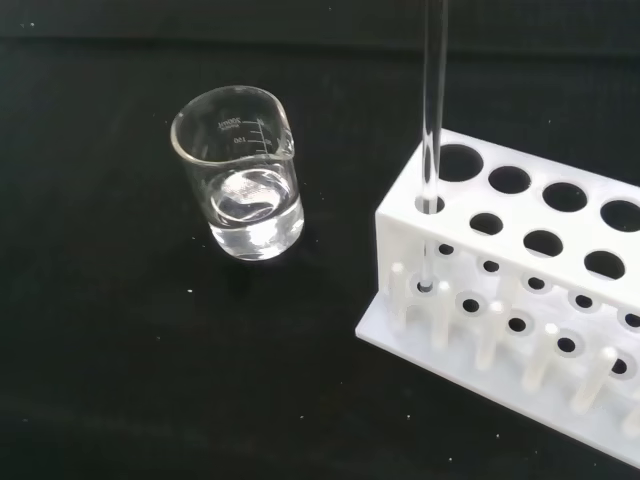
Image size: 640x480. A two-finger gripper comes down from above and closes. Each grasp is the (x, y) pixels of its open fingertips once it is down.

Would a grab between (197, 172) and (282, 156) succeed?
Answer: No

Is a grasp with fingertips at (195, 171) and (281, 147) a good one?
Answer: No

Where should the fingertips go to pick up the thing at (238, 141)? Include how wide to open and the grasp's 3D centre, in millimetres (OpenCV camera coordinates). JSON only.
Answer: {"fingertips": [[167, 179], [308, 139]], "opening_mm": 89, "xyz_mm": [-52, -50, 375]}

